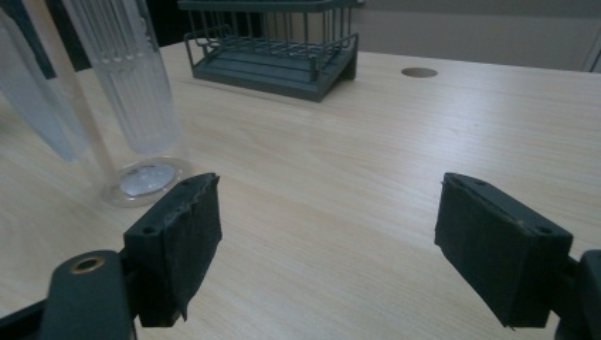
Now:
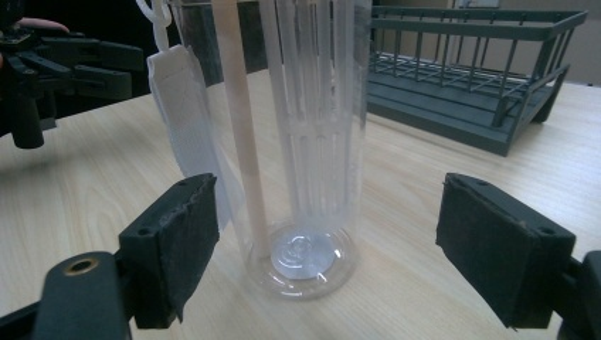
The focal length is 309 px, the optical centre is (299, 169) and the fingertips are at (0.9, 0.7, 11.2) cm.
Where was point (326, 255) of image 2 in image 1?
[167, 176]
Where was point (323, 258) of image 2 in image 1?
[164, 178]
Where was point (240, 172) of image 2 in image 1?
[80, 123]
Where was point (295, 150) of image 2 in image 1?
[116, 83]
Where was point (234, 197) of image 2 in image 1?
[77, 142]
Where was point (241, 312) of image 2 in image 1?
[92, 221]
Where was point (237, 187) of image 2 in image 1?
[79, 136]
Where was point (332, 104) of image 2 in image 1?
[132, 37]
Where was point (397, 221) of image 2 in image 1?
[231, 153]
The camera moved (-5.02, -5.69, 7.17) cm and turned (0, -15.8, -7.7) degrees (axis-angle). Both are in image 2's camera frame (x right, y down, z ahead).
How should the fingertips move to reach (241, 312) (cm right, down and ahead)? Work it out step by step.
Match in image 1: (92, 221)
Lens distortion: small
Corrected for the turn = (92, 221) rotated by (0, 15.8, 7.7) degrees = (194, 195)
Disparity in y = 195 - 312 = -117 px
Pixels from centre = 195 - 169 = 26 px
Depth = (focal length · move down - pixels from centre · move ahead) / disparity = (309 · (-5.69) - 26 · 7.17) / (-117) = (-1758.21 - 186.42) / (-117) = -1944.63 / (-117) = 16.6 cm
Right of the camera = (x - centre x) · depth / focal length = (241 - 299) · 16.6 / 309 = -3.1 cm
Down from the camera = (y - centre y) · depth / focal length = (312 - 169) · 16.6 / 309 = 7.7 cm
From the fingertips = (right, down, depth) - fingertips = (-3.1, 7.7, 16.6) - (0.9, 0.7, 11.2) = (-4.0, 7.0, 5.4) cm
If I closed now, would that point be between the fingertips? no
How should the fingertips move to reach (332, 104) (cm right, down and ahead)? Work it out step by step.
Match in image 1: (132, 37)
Lens distortion: small
Corrected for the turn = (132, 37) rotated by (0, 15.8, 7.7) degrees = (246, 35)
Disparity in x = 246 - 332 = -86 px
Pixels from centre = 246 - 299 = -53 px
Depth = (focal length · move right - pixels from centre · move ahead) / disparity = (309 · (-5.02) - (-53) · 7.17) / (-86) = (-1551.18 - (-380.01)) / (-86) = -1171.17 / (-86) = 13.6 cm
Right of the camera = (x - centre x) · depth / focal length = (332 - 299) · 13.6 / 309 = 1.5 cm
Down from the camera = (y - centre y) · depth / focal length = (104 - 169) · 13.6 / 309 = -2.9 cm
From the fingertips = (right, down, depth) - fingertips = (1.5, -2.9, 13.6) - (0.9, 0.7, 11.2) = (0.6, -3.6, 2.4) cm
If I closed now, would that point be between the fingertips? no
